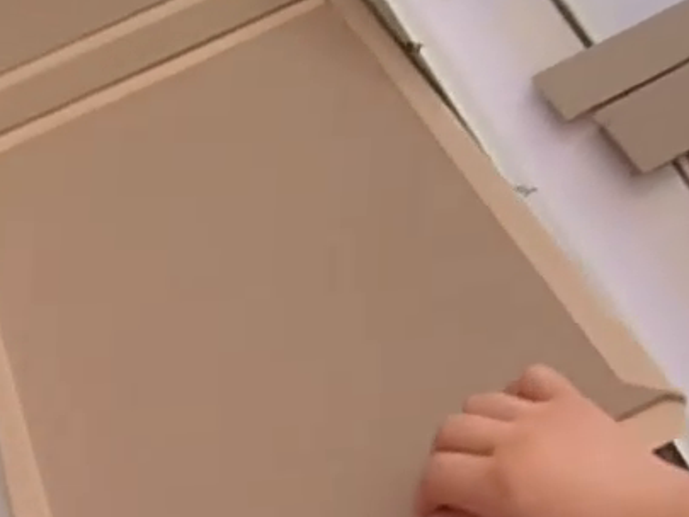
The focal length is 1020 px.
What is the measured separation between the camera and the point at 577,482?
18.64 inches

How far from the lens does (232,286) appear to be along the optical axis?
0.689 meters

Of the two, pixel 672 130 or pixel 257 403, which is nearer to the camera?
pixel 257 403

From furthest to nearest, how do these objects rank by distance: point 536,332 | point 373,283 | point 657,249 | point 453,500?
1. point 657,249
2. point 373,283
3. point 536,332
4. point 453,500

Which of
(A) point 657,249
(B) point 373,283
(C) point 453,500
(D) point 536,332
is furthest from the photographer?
(A) point 657,249

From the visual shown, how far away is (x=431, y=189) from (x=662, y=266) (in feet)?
0.636

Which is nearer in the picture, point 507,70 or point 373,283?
point 373,283

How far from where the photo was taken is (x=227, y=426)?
0.671 m

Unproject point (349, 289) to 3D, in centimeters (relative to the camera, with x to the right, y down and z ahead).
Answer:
(0.3, 2.1, 65.4)

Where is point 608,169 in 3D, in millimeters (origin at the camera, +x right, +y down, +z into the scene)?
(189, -64, 749)

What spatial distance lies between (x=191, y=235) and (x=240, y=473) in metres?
0.169

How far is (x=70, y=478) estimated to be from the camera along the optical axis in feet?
2.250

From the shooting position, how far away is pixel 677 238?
2.376 ft

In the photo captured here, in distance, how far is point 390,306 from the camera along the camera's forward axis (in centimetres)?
63.6

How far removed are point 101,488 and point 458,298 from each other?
27.9 cm

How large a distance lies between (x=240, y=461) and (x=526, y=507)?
24.8 cm

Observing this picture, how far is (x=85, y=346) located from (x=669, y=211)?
1.379 ft

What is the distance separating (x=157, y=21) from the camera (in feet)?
2.663

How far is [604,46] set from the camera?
781 millimetres

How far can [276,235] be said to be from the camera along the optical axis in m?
0.685

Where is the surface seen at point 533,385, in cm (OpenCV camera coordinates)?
(9.3, 6.3, 50.8)

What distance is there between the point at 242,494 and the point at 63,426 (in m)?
0.137
